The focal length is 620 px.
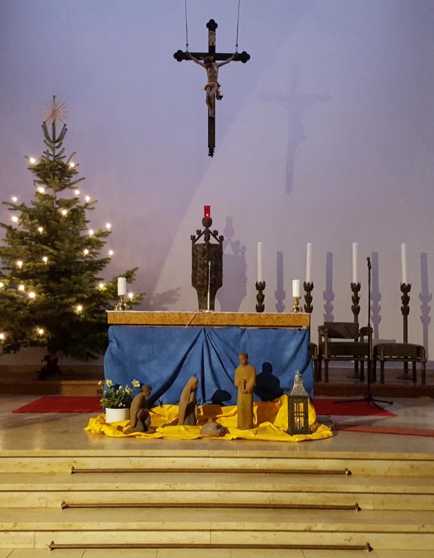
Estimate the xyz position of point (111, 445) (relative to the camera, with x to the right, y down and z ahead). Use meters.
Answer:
(-0.77, 1.21, 4.48)

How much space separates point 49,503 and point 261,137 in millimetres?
6245

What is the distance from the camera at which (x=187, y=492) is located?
3943 mm

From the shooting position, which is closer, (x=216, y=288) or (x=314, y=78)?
(x=216, y=288)

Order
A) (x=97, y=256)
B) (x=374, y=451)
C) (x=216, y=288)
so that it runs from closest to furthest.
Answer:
(x=374, y=451), (x=216, y=288), (x=97, y=256)

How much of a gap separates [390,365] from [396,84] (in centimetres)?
398

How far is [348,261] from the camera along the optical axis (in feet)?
28.5

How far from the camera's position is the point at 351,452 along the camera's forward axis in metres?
4.30

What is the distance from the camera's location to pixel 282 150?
8.80 meters

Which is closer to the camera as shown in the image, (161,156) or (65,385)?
(65,385)

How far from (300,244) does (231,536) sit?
5567 millimetres

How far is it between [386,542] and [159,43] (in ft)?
24.4

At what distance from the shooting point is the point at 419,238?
28.4ft

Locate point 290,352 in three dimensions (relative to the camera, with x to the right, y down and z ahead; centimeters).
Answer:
(64, 64, 536)

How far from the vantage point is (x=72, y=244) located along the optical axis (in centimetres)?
726

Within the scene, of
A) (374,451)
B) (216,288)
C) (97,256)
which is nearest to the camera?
(374,451)

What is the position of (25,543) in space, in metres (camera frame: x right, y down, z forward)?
(-1.11, 1.54, 3.59)

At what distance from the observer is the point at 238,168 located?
877 cm

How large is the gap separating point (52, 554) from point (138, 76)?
6985mm

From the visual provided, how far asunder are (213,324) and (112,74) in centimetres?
494

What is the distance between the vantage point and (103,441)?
4.62m

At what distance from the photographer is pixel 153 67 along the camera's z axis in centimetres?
888

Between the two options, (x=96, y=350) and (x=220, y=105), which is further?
(x=220, y=105)
